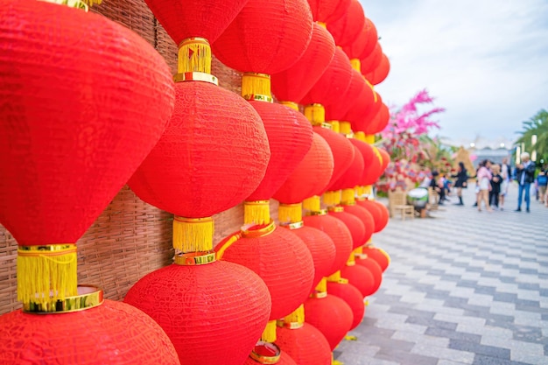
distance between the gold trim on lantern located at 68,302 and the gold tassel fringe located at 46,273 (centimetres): 7.0
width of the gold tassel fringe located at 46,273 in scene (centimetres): 11.9
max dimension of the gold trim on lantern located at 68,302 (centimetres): 15.7
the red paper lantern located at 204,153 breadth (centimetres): 33.1
